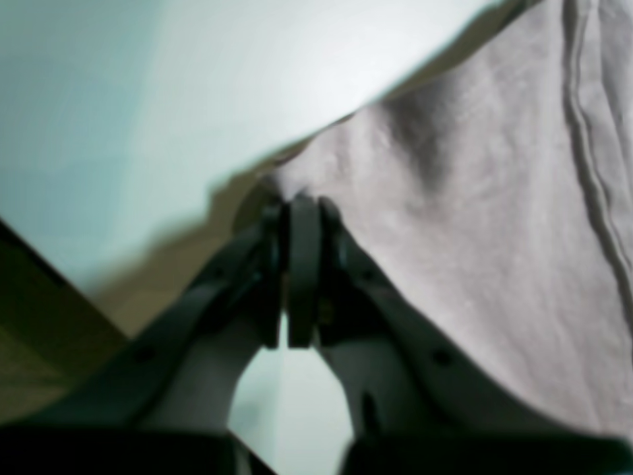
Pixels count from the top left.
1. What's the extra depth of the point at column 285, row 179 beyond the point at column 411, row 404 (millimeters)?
My estimate is 65 mm.
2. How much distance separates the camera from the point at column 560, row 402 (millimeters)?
It's roughly 194 mm from the lens.
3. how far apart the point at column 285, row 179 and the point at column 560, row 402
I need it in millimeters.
Best guess: 188 mm.
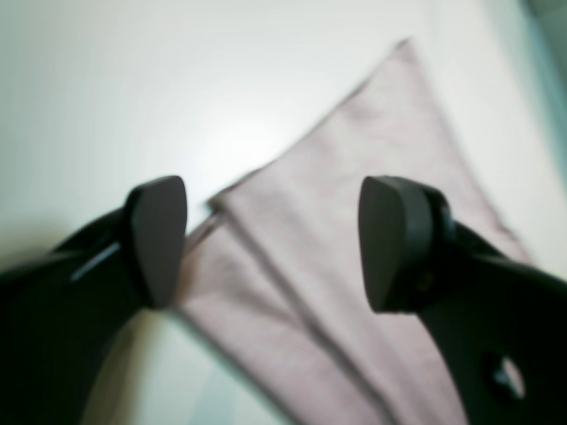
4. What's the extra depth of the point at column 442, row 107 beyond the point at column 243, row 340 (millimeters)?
My estimate is 127 mm.
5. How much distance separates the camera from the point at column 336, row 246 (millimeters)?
It's roughly 248 mm from the lens.
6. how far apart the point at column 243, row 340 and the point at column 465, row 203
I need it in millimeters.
Best guess: 266 mm.
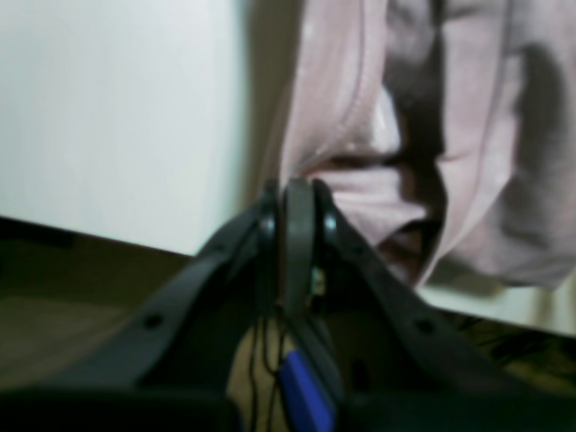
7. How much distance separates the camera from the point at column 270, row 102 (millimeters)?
It's roughly 150 mm from the lens.
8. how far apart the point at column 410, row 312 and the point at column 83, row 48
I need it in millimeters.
Best guess: 145 mm.
